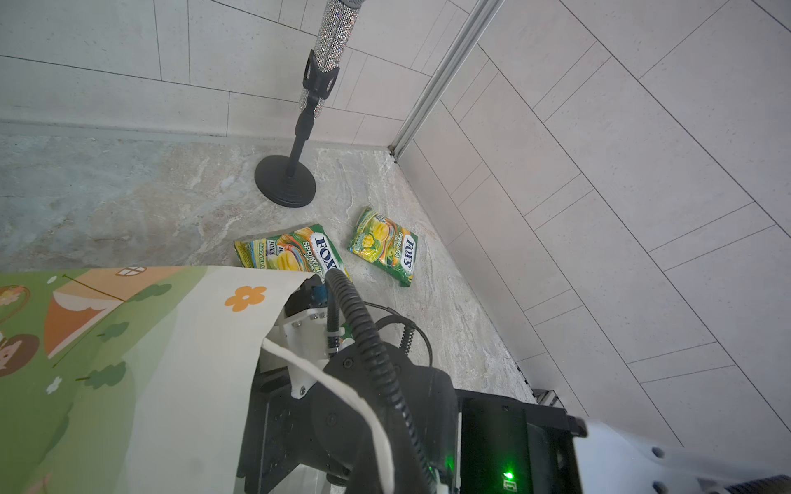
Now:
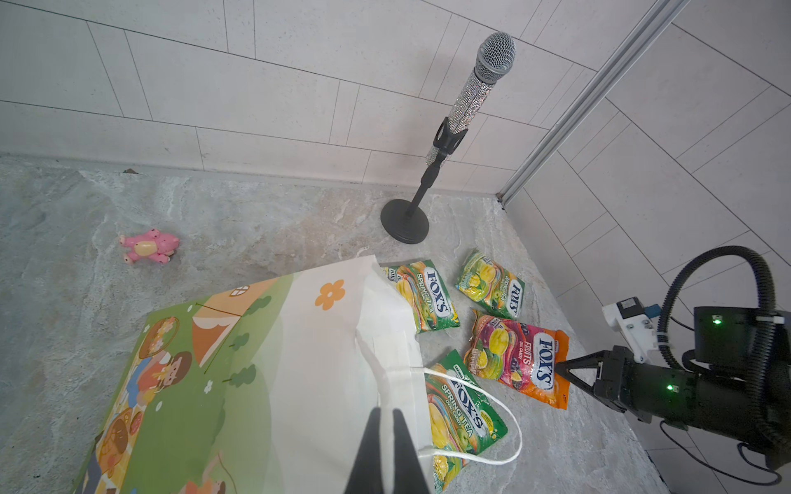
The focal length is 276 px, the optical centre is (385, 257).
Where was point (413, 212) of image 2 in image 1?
[294, 170]
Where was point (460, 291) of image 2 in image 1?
[354, 254]
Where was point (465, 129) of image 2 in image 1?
[336, 66]
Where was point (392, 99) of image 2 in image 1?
[243, 22]
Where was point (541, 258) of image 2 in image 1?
[433, 209]
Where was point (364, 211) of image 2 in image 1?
[231, 172]
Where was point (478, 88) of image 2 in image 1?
[340, 13]
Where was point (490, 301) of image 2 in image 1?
[384, 260]
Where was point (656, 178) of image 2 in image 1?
[519, 127]
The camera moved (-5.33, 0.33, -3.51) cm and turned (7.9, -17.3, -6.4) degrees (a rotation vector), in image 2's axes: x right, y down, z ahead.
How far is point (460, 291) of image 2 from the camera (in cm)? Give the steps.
In image 1: (354, 254)
Lens distortion: small
Corrected for the turn = (354, 254) rotated by (-7.9, 17.3, 6.4) degrees = (437, 294)
Disparity in x = 437 − 460 = -23 px
Pixels from centre = 437 − 385 = 52 px
Depth = (focal length × move right − pixels from centre × move ahead) / disparity = (276 × (-5.33) − 52 × (-3.51)) / (-23) = (-1471.08 − (-182.52)) / (-23) = -1288.56 / (-23) = 56.0 cm
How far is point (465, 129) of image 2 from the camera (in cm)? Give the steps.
In image 1: (336, 66)
Lens distortion: small, but non-square pixels can throw off triangulation
Depth by eye ≈ 46.5 cm
